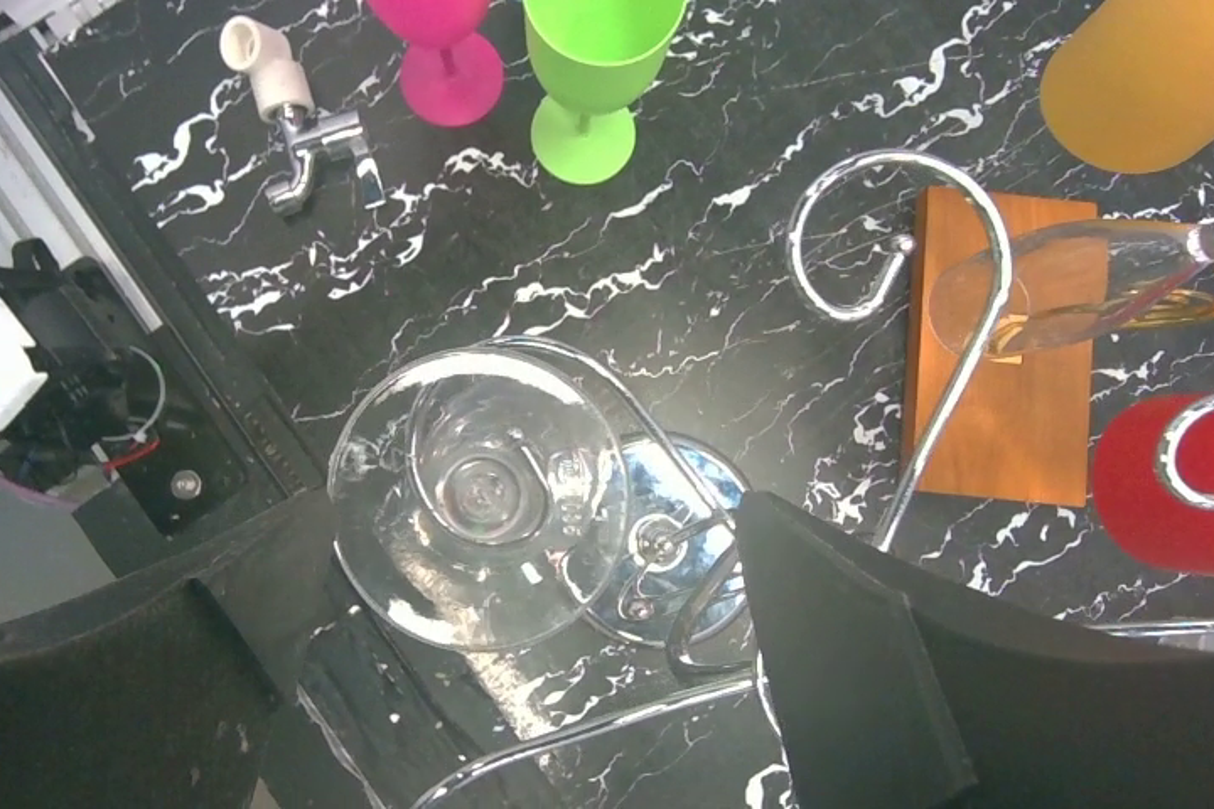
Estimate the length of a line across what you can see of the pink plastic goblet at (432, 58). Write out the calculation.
Physical size: about 6.5 cm
Opposite edges: (401, 66), (489, 44)
Apparent size = sqrt((489 - 401)^2 + (66 - 44)^2) = 91 px
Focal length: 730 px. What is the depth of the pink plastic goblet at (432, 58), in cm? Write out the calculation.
Depth = focal length * physical size / apparent size = 730 * 6.5 / 91 = 52.1 cm
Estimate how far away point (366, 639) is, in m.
0.498
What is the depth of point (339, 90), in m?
0.525
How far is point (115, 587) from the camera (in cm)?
9.4
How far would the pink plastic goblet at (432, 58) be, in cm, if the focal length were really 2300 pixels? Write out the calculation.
Depth = focal length * physical size / apparent size = 2300 * 6.5 / 91 = 164.3 cm
